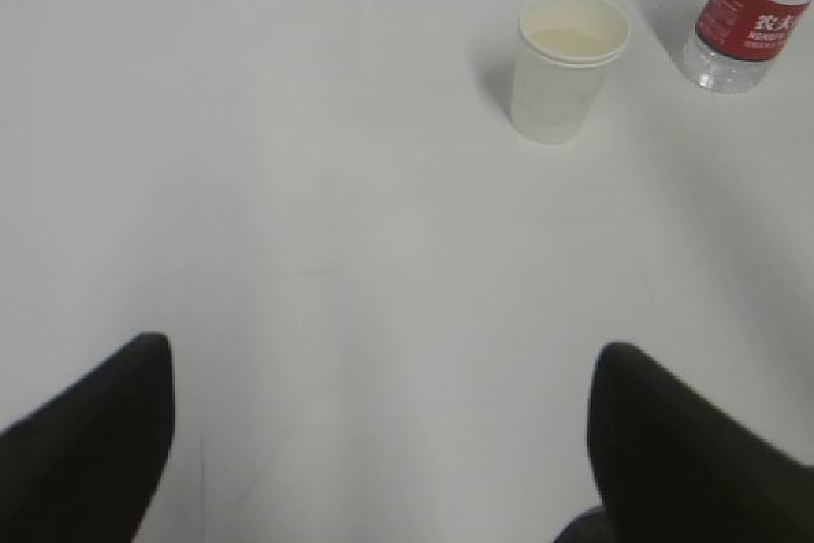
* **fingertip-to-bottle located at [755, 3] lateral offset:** Right: 24.8 cm.
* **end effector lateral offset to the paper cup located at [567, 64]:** Right: 11.1 cm.
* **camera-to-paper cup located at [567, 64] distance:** 40.9 cm.
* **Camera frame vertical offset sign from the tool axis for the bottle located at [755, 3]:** Up.
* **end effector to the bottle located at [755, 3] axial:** 36.7 cm.
